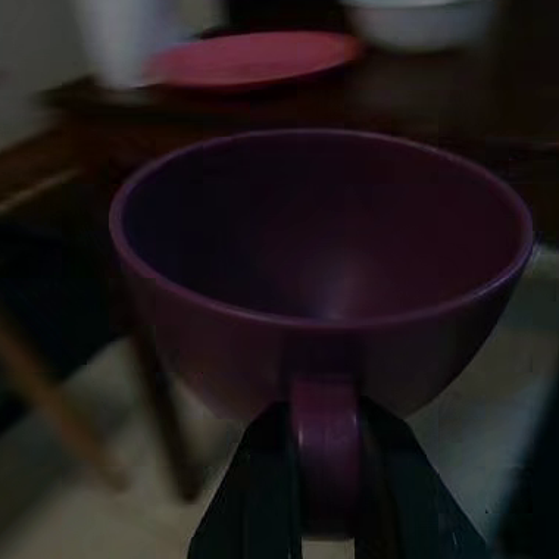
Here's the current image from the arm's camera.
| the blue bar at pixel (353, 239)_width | not in view |
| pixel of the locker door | no locker door in this image |
